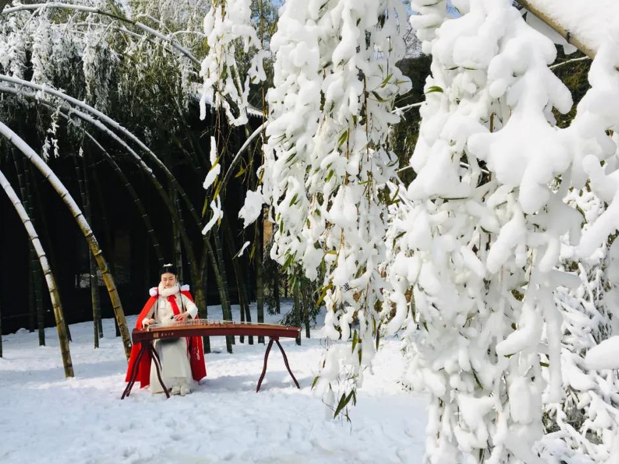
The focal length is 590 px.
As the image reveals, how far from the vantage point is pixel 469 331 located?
125 centimetres

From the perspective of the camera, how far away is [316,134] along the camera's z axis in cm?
159

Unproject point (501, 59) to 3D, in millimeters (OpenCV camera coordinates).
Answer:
(335, -302, 1045)

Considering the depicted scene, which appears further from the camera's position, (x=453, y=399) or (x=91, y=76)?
(x=91, y=76)

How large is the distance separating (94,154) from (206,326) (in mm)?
5997

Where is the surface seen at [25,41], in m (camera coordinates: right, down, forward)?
(-3.11, -2.08, 6.40)

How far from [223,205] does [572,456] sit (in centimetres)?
949

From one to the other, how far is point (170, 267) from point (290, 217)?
5036 millimetres

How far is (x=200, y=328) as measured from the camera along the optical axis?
5.73 m

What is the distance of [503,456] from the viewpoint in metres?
1.21

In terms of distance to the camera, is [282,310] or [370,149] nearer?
[370,149]

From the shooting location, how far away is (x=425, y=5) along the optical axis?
4.10 feet

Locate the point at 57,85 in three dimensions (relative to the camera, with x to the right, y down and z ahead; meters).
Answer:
(-3.28, -1.90, 7.63)

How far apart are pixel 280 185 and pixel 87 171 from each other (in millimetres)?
9470

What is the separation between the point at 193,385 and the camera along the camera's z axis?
20.3 feet

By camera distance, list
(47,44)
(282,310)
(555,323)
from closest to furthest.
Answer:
(555,323), (47,44), (282,310)

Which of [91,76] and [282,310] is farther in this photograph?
[282,310]

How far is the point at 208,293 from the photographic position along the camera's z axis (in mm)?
14154

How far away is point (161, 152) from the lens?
32.2 ft

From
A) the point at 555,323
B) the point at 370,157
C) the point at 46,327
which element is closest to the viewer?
the point at 555,323

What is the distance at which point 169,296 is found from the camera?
6.40 metres

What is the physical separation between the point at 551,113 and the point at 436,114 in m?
0.22

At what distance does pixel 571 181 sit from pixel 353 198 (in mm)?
618
